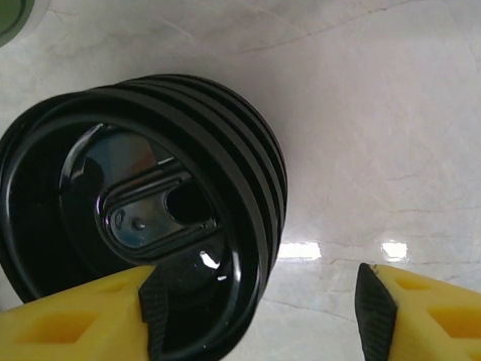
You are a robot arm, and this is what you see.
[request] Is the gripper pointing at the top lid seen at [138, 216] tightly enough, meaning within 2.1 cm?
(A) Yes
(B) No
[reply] B
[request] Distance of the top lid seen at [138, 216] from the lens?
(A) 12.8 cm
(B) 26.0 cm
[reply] A
